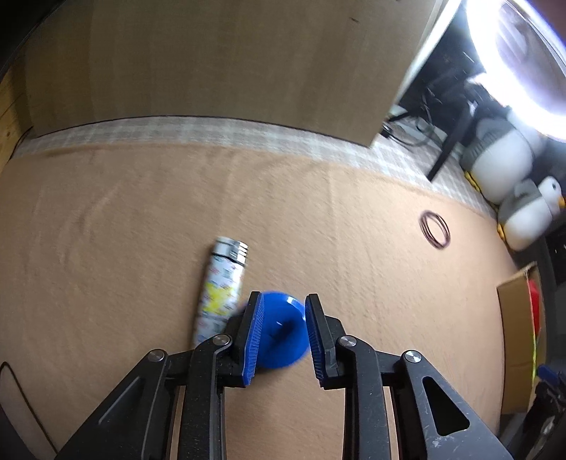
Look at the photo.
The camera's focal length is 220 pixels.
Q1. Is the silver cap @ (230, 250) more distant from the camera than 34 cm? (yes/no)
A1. No.

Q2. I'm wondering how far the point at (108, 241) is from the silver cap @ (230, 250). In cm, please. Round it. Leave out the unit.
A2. 10

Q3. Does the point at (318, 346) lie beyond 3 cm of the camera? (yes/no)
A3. Yes.

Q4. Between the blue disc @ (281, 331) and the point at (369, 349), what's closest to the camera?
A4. point at (369, 349)

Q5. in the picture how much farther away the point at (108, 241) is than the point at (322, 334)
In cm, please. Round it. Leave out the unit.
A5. 5

